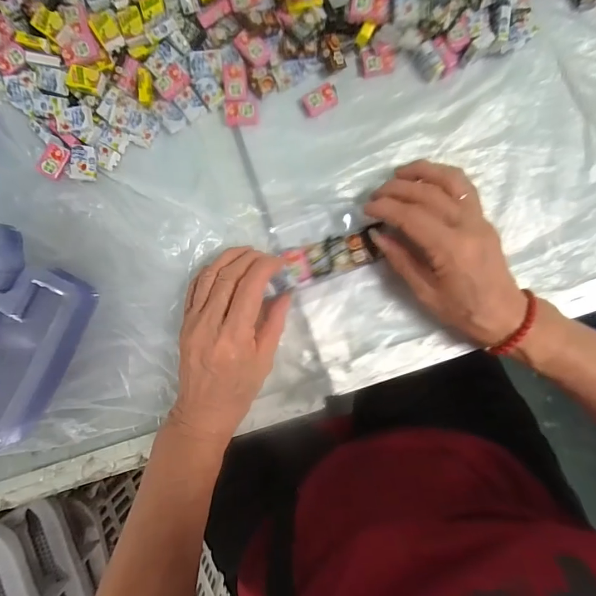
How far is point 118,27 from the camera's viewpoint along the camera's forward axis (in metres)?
0.305

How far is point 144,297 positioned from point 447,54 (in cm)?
30.2

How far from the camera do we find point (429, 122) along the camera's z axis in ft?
1.035

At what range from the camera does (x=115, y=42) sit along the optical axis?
0.307m

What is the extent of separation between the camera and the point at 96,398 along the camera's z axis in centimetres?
32.0

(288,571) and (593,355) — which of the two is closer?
(593,355)

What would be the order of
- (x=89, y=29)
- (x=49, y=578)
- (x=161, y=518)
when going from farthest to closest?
1. (x=49, y=578)
2. (x=89, y=29)
3. (x=161, y=518)

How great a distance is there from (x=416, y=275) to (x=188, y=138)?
0.707 feet

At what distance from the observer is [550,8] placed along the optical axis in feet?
1.047

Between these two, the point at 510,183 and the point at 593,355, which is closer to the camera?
the point at 593,355

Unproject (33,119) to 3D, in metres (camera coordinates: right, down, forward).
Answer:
(-0.214, -0.144, 0.322)

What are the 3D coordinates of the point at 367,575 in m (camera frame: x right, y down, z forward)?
(0.046, 0.182, 0.261)

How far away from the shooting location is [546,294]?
318mm

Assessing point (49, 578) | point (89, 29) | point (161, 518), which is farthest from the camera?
point (49, 578)

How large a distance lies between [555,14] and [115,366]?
0.452 m

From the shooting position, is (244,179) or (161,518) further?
(244,179)

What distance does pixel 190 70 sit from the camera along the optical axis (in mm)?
314

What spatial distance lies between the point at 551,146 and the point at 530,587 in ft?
0.994

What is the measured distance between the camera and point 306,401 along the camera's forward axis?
0.323m

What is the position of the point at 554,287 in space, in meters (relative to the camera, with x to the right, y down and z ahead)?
(0.203, -0.008, 0.316)

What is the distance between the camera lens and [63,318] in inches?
11.94

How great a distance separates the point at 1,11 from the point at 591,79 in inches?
18.49

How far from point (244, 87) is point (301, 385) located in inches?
9.48
